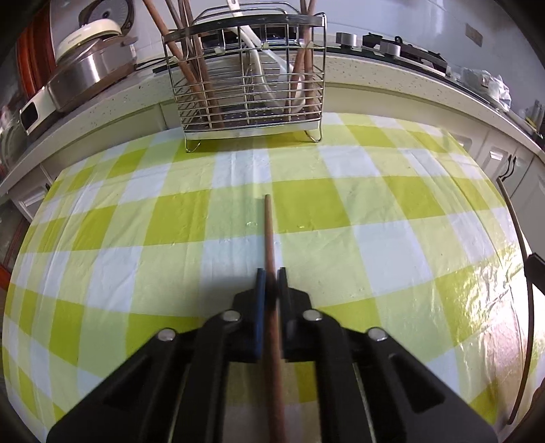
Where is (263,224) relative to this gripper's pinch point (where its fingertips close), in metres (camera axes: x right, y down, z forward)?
(-0.006, -0.035, 0.030)

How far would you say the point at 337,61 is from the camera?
0.203 metres

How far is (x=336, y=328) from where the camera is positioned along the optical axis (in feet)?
0.231

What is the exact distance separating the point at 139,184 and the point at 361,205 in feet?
0.755

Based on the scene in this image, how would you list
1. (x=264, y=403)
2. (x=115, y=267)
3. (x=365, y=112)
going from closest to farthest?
(x=264, y=403), (x=115, y=267), (x=365, y=112)

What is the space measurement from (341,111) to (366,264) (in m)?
0.256

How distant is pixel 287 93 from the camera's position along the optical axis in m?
0.186

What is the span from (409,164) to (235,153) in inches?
8.08

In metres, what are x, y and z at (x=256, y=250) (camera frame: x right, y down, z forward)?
(-0.011, 0.018, 0.146)

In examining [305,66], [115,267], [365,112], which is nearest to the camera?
[115,267]

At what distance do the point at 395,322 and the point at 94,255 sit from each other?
0.254 m

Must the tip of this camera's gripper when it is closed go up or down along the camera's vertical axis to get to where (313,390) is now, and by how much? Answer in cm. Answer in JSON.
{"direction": "down", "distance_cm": 5.7}

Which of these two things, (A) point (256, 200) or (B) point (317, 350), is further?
(A) point (256, 200)

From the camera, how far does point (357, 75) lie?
8.53 inches

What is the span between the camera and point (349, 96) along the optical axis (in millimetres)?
258

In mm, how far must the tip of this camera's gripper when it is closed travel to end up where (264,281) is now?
21

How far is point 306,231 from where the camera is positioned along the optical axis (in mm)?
154

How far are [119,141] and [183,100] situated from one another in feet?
0.622

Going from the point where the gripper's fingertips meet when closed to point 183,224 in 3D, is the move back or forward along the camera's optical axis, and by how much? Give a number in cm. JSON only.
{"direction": "forward", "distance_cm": 3.3}

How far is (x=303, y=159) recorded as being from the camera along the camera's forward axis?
0.683ft

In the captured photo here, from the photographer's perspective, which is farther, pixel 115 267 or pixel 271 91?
pixel 271 91

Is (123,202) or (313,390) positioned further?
(123,202)

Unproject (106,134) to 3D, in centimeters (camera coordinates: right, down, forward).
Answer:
(-28.6, -15.5, 25.5)

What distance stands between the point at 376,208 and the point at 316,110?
0.397 feet

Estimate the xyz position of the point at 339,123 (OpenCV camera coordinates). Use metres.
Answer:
(0.094, -0.141, 0.261)

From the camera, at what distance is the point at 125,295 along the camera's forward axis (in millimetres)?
124

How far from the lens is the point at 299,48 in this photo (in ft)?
0.537
